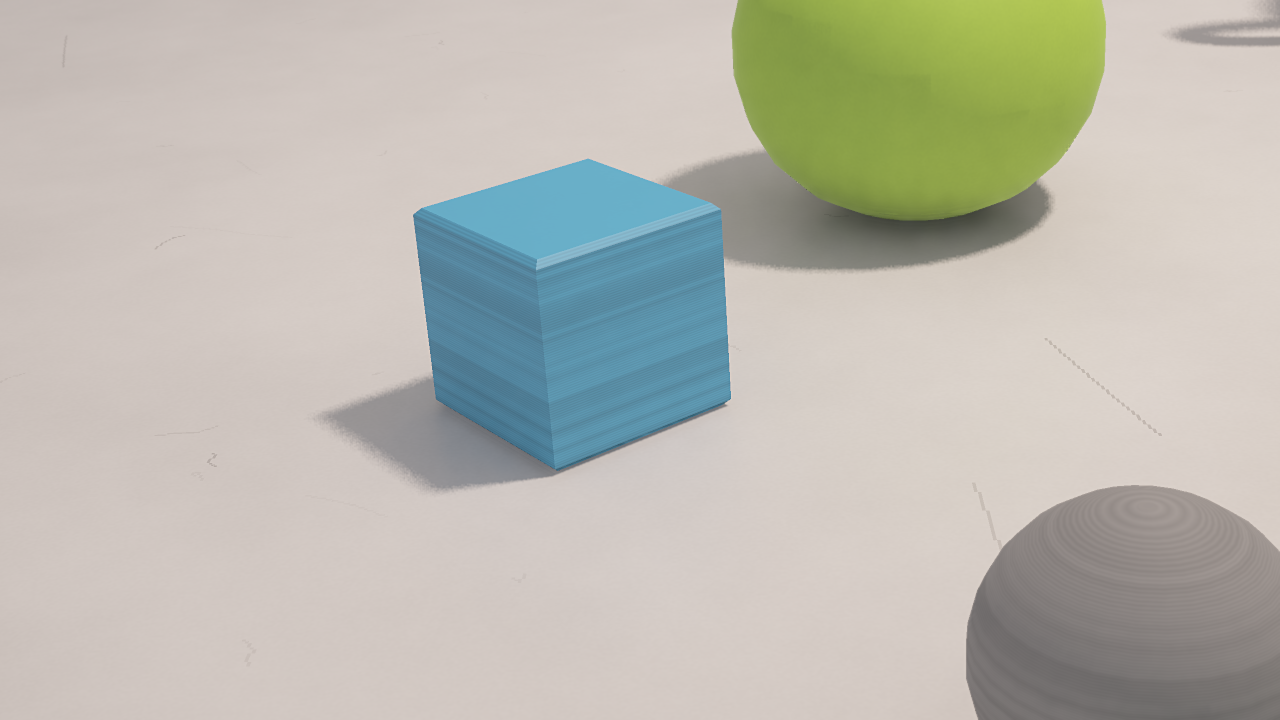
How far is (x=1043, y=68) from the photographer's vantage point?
391 millimetres

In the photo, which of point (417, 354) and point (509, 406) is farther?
point (417, 354)

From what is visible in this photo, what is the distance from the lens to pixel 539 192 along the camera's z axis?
1.128ft

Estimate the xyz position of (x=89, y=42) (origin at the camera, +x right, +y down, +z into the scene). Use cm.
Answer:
(-18.9, -10.9, 64.3)

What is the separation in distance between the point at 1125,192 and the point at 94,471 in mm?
242

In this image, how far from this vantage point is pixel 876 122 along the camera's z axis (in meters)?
0.392

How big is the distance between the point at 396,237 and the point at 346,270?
2.2cm

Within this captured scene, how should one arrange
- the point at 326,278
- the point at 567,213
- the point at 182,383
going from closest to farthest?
the point at 567,213 → the point at 182,383 → the point at 326,278

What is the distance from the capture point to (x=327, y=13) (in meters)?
0.659

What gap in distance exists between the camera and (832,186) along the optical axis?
1.350ft

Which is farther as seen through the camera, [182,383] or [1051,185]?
[1051,185]

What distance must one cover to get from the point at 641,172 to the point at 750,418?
0.146 meters

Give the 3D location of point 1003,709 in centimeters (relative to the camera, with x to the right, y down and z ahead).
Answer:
(4.3, 4.1, 21.9)

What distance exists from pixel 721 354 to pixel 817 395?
0.069 feet

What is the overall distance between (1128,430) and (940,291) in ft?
0.237

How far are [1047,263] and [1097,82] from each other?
43 millimetres

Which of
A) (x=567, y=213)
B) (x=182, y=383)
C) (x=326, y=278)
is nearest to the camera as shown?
(x=567, y=213)

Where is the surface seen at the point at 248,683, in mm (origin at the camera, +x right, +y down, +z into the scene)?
(-57, 47, 274)

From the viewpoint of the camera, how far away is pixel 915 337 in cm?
37.1

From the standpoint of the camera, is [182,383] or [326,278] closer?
[182,383]

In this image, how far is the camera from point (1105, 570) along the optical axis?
0.213 m

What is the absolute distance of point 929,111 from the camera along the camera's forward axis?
388 millimetres

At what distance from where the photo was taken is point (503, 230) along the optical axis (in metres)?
0.327
